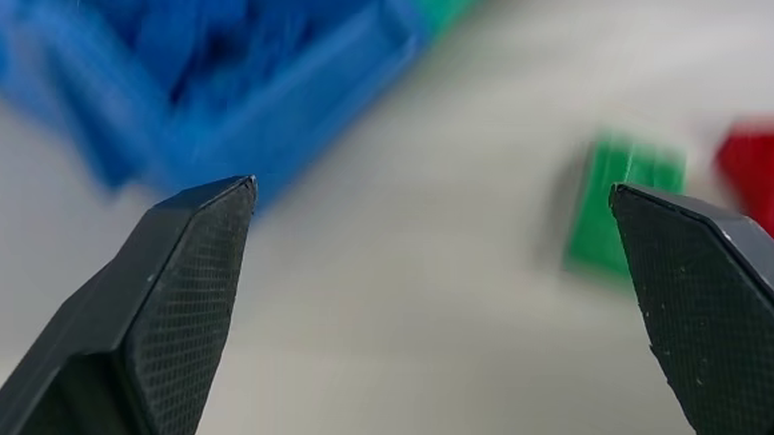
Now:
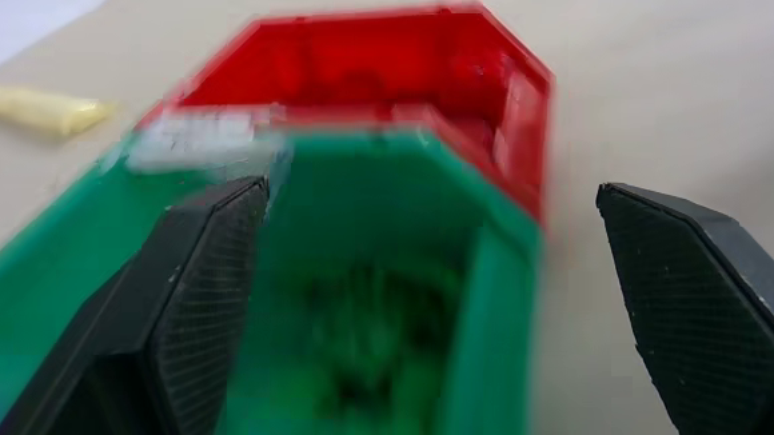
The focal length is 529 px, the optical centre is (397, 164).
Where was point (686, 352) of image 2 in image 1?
on the gripper
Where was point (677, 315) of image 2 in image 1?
on the gripper
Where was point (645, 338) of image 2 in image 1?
on the gripper
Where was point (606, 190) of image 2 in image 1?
on the gripper
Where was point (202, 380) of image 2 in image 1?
on the gripper
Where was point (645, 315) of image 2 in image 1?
on the gripper
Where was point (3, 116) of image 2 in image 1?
out of view
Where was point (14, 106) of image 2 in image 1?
out of view
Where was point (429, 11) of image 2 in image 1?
out of view
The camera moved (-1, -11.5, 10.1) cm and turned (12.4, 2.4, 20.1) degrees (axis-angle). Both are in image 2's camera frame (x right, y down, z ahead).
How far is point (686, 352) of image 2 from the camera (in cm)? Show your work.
In image 1: it moves with the camera, so can't triangulate
Depth ≈ 7.1 cm
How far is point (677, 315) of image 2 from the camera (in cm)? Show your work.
In image 1: it moves with the camera, so can't triangulate
Depth ≈ 7.4 cm
